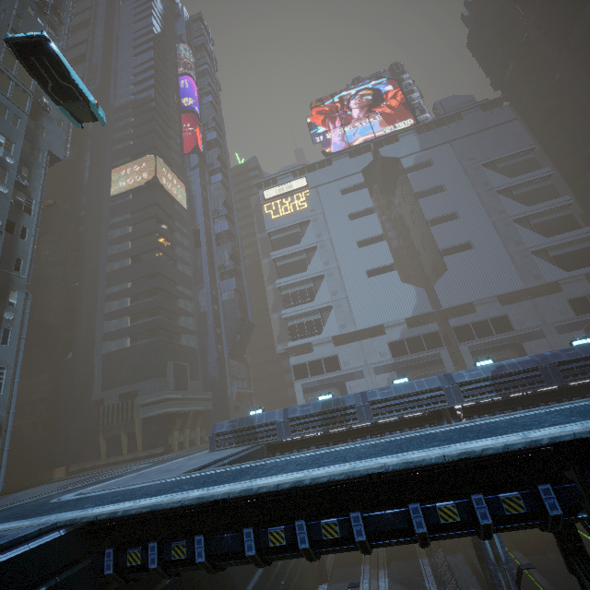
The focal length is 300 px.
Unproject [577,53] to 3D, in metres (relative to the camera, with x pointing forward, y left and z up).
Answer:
(46.81, -44.84, 38.25)

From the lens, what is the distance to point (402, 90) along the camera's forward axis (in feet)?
202

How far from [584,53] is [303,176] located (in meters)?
47.4

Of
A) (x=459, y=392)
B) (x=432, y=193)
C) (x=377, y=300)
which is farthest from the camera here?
(x=432, y=193)

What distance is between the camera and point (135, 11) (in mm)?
66000

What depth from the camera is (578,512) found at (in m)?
6.36

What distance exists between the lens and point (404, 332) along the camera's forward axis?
46.2 meters

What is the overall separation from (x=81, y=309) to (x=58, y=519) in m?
37.0

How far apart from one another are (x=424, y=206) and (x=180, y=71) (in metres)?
65.2

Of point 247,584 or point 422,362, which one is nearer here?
point 247,584

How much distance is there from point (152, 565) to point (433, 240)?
176 ft

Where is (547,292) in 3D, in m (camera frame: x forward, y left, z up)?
(45.91, -39.24, 0.36)

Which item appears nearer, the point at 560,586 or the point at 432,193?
the point at 560,586

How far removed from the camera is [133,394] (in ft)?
116

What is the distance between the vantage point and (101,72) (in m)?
56.2

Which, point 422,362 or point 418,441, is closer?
point 418,441

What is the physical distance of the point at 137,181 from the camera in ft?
160

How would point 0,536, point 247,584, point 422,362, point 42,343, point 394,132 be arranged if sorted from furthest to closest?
point 394,132, point 422,362, point 42,343, point 247,584, point 0,536

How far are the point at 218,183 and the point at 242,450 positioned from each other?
175ft

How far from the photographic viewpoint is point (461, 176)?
52281 millimetres

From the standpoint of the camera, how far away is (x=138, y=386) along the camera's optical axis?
35031 millimetres

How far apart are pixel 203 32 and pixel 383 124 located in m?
57.0

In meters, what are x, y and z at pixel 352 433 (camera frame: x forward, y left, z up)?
(20.72, -4.05, -9.74)
